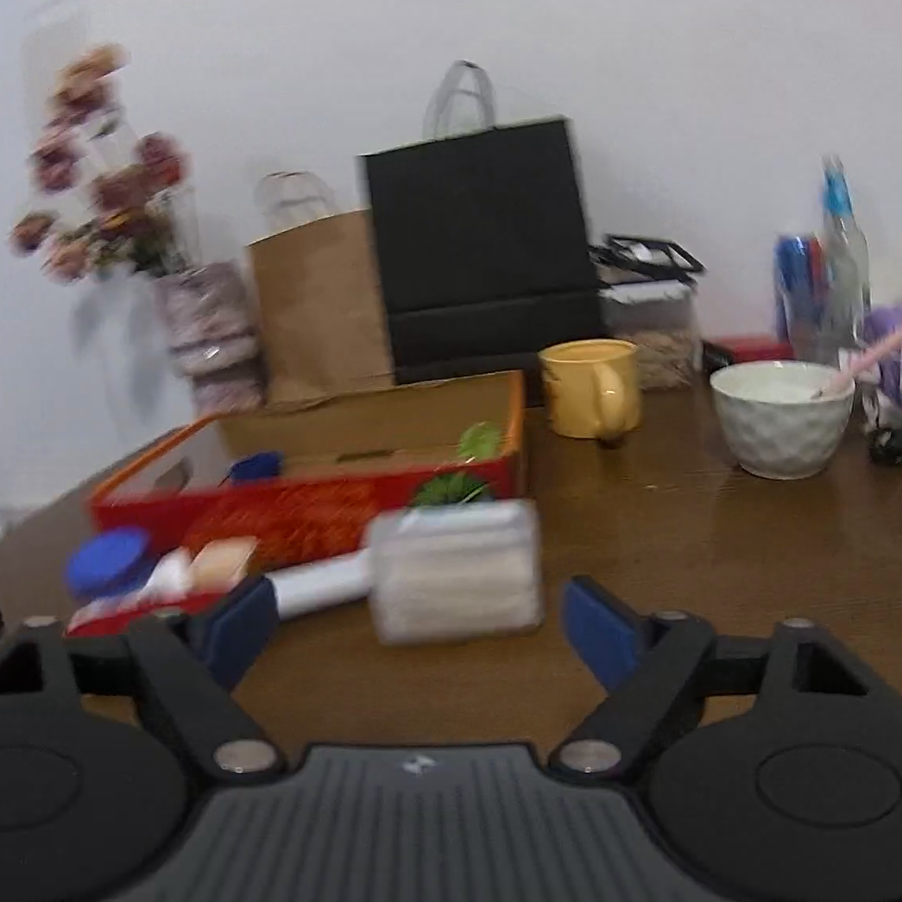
Operator: The yellow mug @ [587, 377]: how wide? (Unit: mm) Just the number.
Robot: 88
Operator: Could you estimate how far the yellow mug @ [587, 377] is from the camera? (Unit: mm) Just the number.
Robot: 510
Operator: Let me know the depth of the box @ [395, 426]. (Unit: mm) Just the number.
Robot: 576
